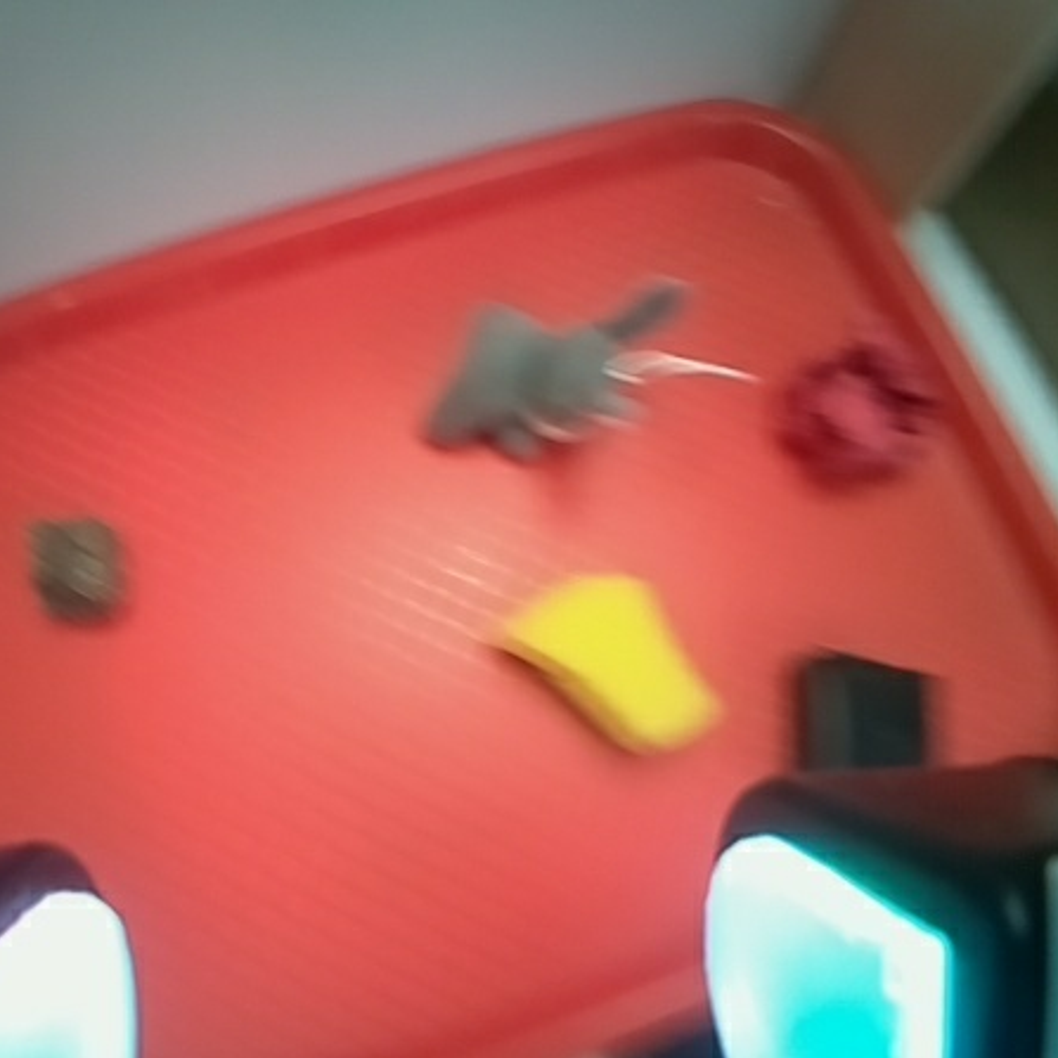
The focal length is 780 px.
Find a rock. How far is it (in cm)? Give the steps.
Pixel: (76, 571)
Endpoints: (75, 518), (82, 622)
Size in pixels = √((82 - 75)² + (622 - 518)²) = 104 px
Actual size ≈ 3.7 cm
Depth = focal length × actual size / size in pixels = 780 × 3.7 / 104 = 27.8 cm
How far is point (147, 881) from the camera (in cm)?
26.0
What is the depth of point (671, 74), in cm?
31.5
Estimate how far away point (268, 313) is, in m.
0.306
